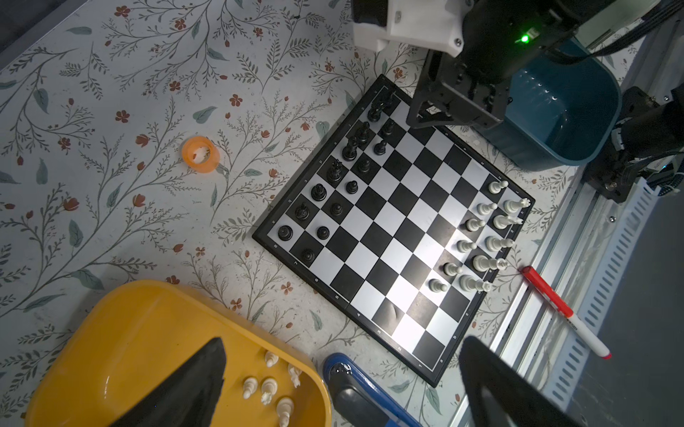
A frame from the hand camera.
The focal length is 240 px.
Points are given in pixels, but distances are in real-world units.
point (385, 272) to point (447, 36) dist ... 23.2 cm
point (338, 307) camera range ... 29.3 cm
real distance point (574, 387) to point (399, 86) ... 46.7 cm
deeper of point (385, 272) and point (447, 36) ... point (385, 272)
